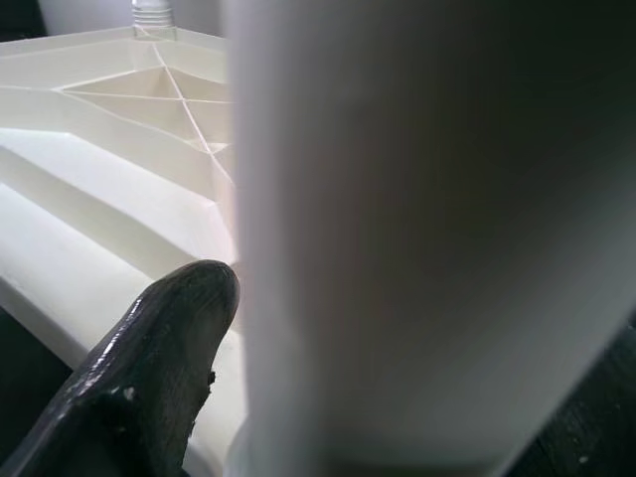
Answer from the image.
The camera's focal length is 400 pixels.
**please estimate depth for point (613, 189)
A. 21.8 cm
B. 8.0 cm
C. 4.8 cm
D. 13.2 cm**
B

**Estimate how far from the lens point (614, 184) is.
A. 4.9 cm
B. 8.0 cm
C. 1.8 cm
D. 3.0 cm**
B

**Tell me how far into the scene point (610, 402) sits, measured from the camera.
A. 3.5 cm
B. 5.6 cm**
B

